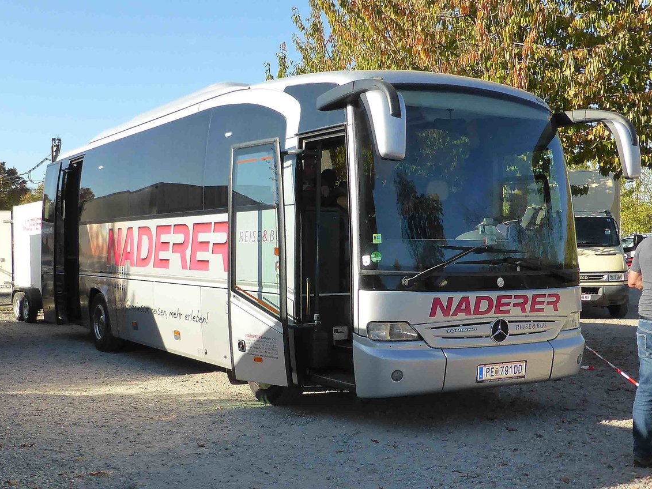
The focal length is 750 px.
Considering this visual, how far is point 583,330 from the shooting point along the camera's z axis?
586 inches

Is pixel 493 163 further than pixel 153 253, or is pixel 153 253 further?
pixel 153 253

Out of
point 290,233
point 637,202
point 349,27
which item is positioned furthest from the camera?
point 637,202

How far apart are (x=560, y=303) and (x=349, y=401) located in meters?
2.59

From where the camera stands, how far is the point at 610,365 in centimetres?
1003

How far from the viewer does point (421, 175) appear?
697 centimetres

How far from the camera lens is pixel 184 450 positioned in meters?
6.61

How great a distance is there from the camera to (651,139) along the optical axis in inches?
429

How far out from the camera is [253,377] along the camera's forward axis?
803 centimetres

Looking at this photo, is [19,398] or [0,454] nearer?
[0,454]

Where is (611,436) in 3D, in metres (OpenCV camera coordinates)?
(2.58, 1.74, 6.80)

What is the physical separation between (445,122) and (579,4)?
17.6ft

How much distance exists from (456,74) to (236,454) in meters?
7.94

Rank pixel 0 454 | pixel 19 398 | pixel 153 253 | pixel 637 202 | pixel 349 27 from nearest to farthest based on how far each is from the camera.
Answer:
pixel 0 454 < pixel 19 398 < pixel 153 253 < pixel 349 27 < pixel 637 202

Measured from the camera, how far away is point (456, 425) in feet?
24.0

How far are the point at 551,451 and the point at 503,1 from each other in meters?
7.56

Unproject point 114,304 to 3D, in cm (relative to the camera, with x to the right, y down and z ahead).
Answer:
(-348, 99, 1235)

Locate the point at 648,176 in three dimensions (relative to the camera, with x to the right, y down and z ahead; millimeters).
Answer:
(19425, -4118, 45394)

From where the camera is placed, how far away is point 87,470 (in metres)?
5.99

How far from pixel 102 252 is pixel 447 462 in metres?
8.34

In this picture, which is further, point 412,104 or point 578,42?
point 578,42

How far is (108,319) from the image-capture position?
1267 cm

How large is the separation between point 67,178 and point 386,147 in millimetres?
10385
